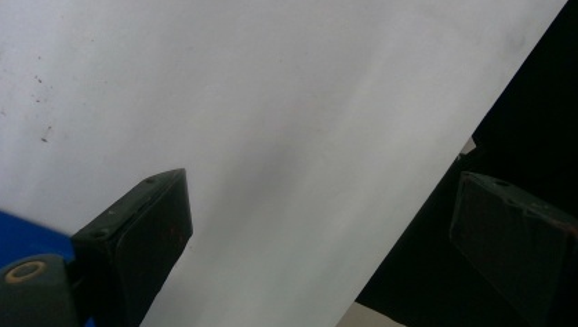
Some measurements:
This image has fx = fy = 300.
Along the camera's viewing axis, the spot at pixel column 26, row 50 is 164 mm out.
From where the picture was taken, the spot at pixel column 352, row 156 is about 217 mm away.
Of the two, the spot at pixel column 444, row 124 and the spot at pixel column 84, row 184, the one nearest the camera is the spot at pixel column 84, row 184.
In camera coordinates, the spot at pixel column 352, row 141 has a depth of 214 mm.
